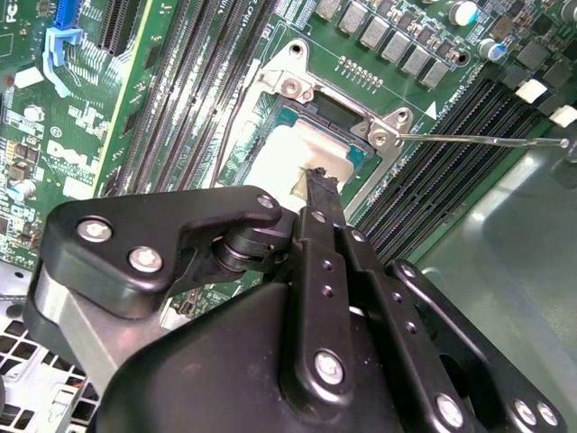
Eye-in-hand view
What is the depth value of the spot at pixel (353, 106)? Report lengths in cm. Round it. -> About 15 centimeters.
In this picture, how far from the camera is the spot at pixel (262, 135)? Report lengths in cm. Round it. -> The spot at pixel (262, 135) sits about 16 centimeters away.
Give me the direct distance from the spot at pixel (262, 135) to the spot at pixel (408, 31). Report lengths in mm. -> Close to 74 millimeters.
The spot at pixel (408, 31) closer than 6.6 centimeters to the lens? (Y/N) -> N
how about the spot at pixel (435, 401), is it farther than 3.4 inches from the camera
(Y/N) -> N
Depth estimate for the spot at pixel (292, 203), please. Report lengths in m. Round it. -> It's about 0.17 meters away.
